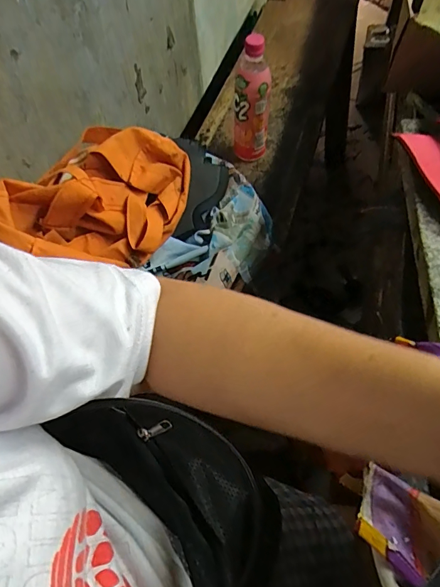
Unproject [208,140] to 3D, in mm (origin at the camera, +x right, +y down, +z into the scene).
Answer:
(-24, -311, 817)

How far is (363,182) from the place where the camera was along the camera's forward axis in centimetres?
132.7

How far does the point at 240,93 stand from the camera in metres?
0.659

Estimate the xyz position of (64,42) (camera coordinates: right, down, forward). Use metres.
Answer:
(-0.220, -0.354, 0.570)

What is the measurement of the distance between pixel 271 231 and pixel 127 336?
15.81 inches

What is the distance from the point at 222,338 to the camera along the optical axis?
0.235 m

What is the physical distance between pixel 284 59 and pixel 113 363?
93.6cm

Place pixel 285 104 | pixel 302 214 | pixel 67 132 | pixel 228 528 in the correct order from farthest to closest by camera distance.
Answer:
pixel 302 214
pixel 285 104
pixel 67 132
pixel 228 528

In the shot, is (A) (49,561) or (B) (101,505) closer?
(A) (49,561)

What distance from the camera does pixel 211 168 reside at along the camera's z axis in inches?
22.39

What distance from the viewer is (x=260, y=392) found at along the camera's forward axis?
8.82 inches

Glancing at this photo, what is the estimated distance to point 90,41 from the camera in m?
0.623

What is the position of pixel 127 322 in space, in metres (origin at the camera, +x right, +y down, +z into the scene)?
(-0.053, 0.017, 0.226)

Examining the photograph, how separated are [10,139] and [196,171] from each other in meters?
0.248

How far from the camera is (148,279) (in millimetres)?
258

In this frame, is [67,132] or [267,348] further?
[67,132]

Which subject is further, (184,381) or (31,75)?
(31,75)

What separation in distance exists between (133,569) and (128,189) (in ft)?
1.281

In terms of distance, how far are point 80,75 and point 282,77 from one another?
471 mm

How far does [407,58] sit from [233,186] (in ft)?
0.796

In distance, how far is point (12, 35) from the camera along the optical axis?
489 mm

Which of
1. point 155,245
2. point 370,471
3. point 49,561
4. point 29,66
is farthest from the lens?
point 29,66

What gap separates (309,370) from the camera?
204 mm
